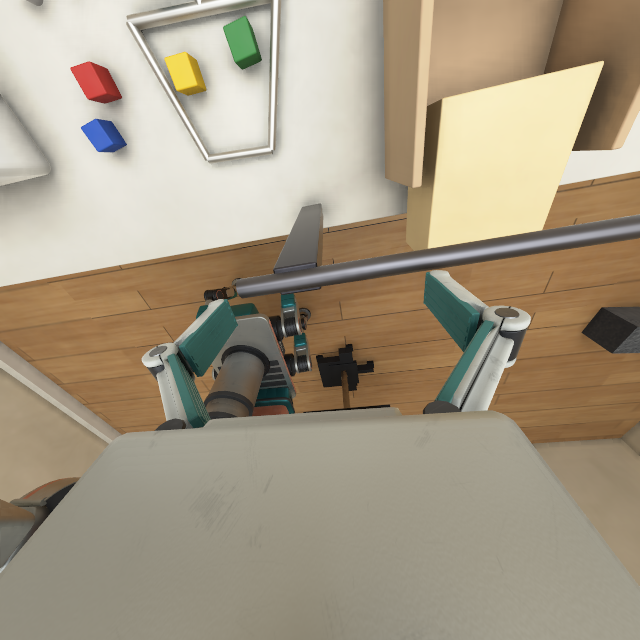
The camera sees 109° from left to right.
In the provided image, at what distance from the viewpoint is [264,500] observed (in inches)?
1.60

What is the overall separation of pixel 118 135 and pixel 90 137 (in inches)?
1.33

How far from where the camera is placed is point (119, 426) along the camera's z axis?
2.311m

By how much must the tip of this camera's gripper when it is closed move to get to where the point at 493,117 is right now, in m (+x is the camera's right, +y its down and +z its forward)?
(0.170, -0.186, 0.055)

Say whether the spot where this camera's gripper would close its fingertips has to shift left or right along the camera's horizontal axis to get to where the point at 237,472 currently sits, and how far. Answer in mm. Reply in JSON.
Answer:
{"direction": "left", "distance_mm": 19}

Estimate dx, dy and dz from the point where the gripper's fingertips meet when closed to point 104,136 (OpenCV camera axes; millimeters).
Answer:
(-305, -243, 148)

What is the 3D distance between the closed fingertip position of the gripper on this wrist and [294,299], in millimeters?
811

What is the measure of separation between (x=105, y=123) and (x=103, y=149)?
3.3 centimetres

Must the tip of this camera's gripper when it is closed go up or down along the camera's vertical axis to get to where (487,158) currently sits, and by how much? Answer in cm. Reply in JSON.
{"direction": "up", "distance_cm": 15.9}

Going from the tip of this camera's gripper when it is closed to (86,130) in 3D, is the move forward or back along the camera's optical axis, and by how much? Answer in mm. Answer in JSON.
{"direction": "forward", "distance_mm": 145}

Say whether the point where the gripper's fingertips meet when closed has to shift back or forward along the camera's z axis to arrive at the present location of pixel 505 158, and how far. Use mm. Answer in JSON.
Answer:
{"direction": "forward", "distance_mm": 74}

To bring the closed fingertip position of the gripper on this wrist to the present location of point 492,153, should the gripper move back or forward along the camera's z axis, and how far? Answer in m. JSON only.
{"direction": "forward", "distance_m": 0.072}

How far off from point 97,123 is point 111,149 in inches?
1.26

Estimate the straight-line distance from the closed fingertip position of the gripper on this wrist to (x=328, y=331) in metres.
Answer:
1.381

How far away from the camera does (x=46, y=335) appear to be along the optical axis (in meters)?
1.616

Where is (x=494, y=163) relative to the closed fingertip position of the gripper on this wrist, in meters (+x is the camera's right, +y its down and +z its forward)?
(0.187, -0.156, 0.077)

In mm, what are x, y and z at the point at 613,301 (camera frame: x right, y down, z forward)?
(1768, -111, 1374)

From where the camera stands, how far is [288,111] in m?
0.324

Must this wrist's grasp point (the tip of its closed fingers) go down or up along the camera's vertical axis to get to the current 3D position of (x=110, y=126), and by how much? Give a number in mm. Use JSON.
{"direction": "up", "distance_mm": 263}

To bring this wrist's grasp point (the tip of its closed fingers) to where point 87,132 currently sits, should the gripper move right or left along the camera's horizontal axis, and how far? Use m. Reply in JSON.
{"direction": "left", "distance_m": 0.327}
